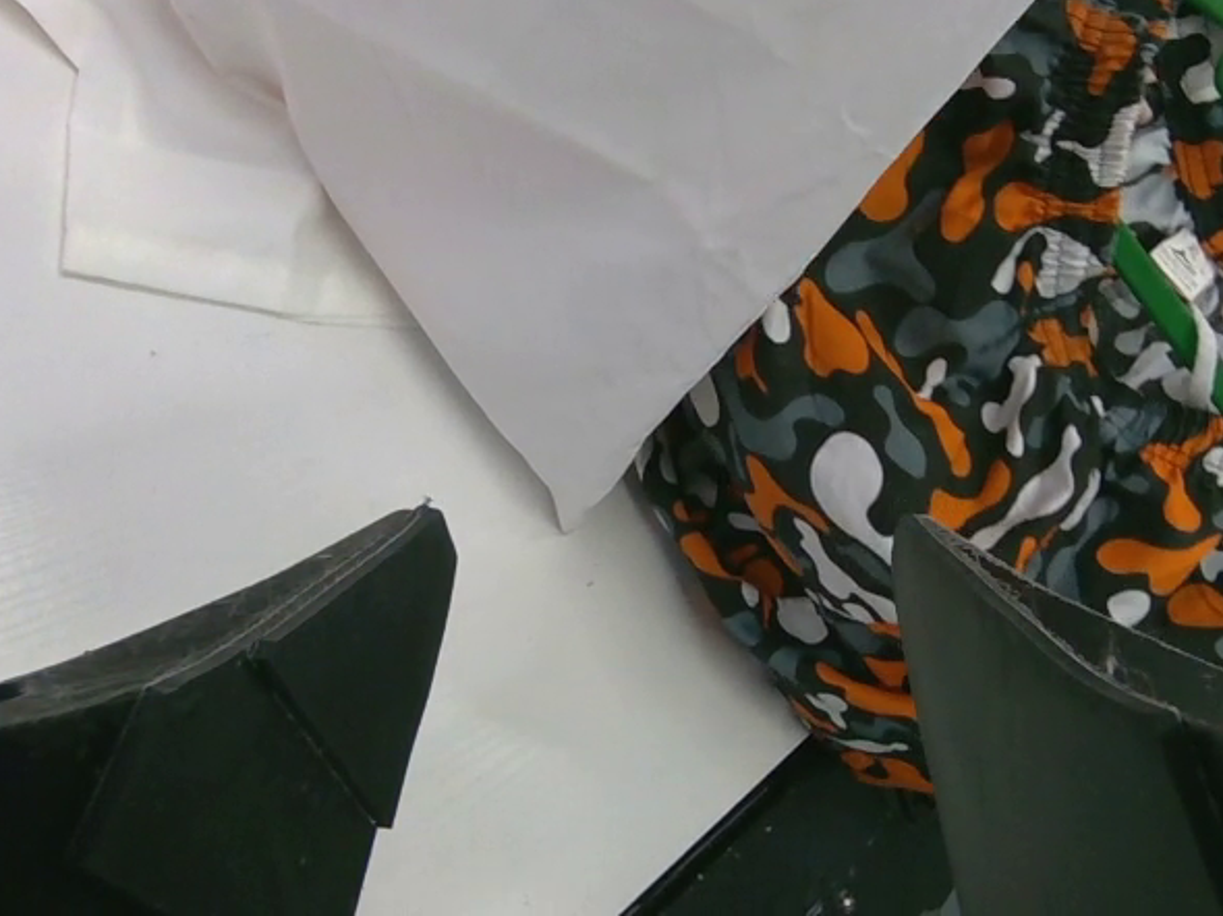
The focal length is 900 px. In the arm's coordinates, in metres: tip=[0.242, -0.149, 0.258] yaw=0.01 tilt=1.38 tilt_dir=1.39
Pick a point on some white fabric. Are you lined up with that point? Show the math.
White fabric: pixel (608, 102)
Going straight down, the gripper lands at: (187, 676)
Gap right in the picture ≈ 0.026 m
Gap up in the picture ≈ 0.151 m
Picture right, in the arm's axes = (cos(yaw), sin(yaw)) = (cos(0.01), sin(0.01)) = (1.000, 0.010)
Picture up, in the arm's axes = (-sin(yaw), cos(yaw)) = (-0.010, 1.000)
Move = gap right × picture right + gap up × picture up = 0.026 × (1.000, 0.010) + 0.151 × (-0.010, 1.000) = (0.024, 0.151) m
Target = tip + move = (0.242, -0.149) + (0.024, 0.151) = (0.266, 0.002) m
Distance to move = √(0.024² + 0.151²) = 0.153 m
Lined up (within 0.02 m)? 0.153 ≥ 0.02, so no
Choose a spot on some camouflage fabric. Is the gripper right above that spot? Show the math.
Camouflage fabric: pixel (956, 386)
Going straight down, the gripper lands at: (187, 676)
Gap right in the picture ≈ 0.186 m
Gap up in the picture ≈ 0.108 m
Picture right, in the arm's axes = (cos(yaw), sin(yaw)) = (cos(0.01), sin(0.01)) = (1.000, 0.010)
Picture up, in the arm's axes = (-sin(yaw), cos(yaw)) = (-0.010, 1.000)
Move = gap right × picture right + gap up × picture up = 0.186 × (1.000, 0.010) + 0.108 × (-0.010, 1.000) = (0.185, 0.110) m
Target = tip + move = (0.242, -0.149) + (0.185, 0.110) = (0.427, -0.039) m
Distance to move = √(0.185² + 0.110²) = 0.215 m
Lined up (within 0.02 m)? 0.215 ≥ 0.02, so no
